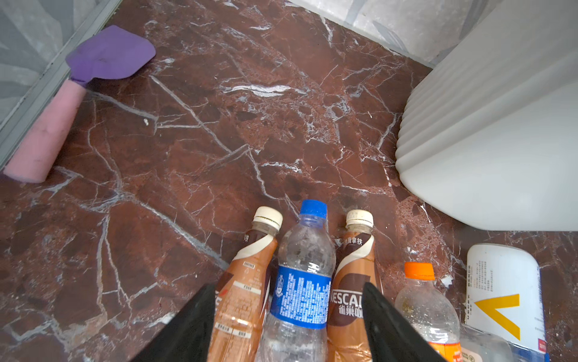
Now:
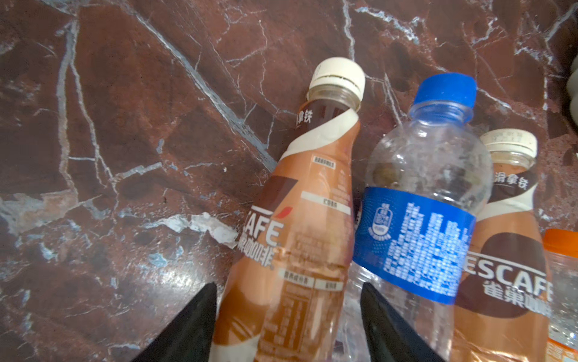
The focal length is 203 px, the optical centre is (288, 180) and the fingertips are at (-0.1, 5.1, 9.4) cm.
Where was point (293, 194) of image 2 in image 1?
[230, 283]
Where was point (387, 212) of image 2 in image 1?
[281, 280]
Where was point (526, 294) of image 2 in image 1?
[355, 308]
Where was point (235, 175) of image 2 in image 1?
[202, 278]
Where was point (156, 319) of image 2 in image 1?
out of view
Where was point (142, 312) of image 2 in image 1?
out of view
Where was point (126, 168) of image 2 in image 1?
[136, 291]
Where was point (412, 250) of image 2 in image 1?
[291, 300]
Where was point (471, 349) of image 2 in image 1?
[335, 350]
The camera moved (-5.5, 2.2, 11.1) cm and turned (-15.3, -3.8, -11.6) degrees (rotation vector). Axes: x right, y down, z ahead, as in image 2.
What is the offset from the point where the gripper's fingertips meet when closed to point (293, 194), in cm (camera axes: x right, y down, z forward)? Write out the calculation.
Match in image 1: (230, 283)
Lens distortion: small
Without the rotation = (230, 283) rotated by (15.3, 3.8, 11.6) degrees = (236, 210)
Parallax in x = 236 - 293 = -57 px
Pixels from centre = 236 - 288 = -52 px
Depth = (focal length * move right - pixels from centre * move ahead) / parallax = (203 * (-5.5) - (-52) * 11.1) / (-57) = (-1116.5 - (-577.2)) / (-57) = -539.3 / (-57) = 9.5 cm
Right of the camera = (x - centre x) * depth / focal length = (293 - 288) * 9.5 / 203 = 0.2 cm
Down from the camera = (y - centre y) * depth / focal length = (194 - 180) * 9.5 / 203 = 0.7 cm
Offset = (right, down, depth) - fingertips = (0.2, 0.7, 9.5) - (-0.1, 5.1, 9.4) = (0.3, -4.4, 0.1) cm
Would the fingertips close on that exact spot? no
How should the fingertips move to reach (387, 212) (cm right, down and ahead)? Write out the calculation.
Match in image 1: (281, 280)
Lens distortion: small
Without the rotation = (281, 280) rotated by (15.3, 3.8, 11.6) degrees = (281, 218)
Parallax in x = 281 - 387 = -106 px
Pixels from centre = 281 - 288 = -7 px
Depth = (focal length * move right - pixels from centre * move ahead) / parallax = (203 * (-5.5) - (-7) * 11.1) / (-106) = (-1116.5 - (-77.7)) / (-106) = -1038.8 / (-106) = 9.8 cm
Right of the camera = (x - centre x) * depth / focal length = (387 - 288) * 9.8 / 203 = 4.8 cm
Down from the camera = (y - centre y) * depth / focal length = (212 - 180) * 9.8 / 203 = 1.5 cm
Offset = (right, down, depth) - fingertips = (4.8, 1.5, 9.8) - (-0.1, 5.1, 9.4) = (4.9, -3.6, 0.4) cm
Would the fingertips close on that exact spot? no
